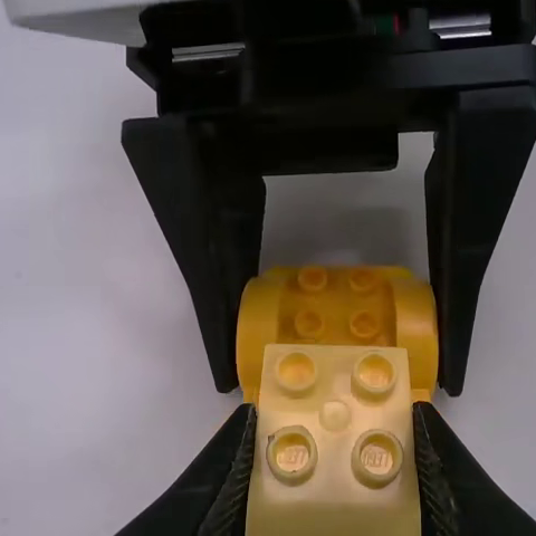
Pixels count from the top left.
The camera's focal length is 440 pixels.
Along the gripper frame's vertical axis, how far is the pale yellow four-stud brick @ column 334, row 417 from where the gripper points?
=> 0.5 cm up
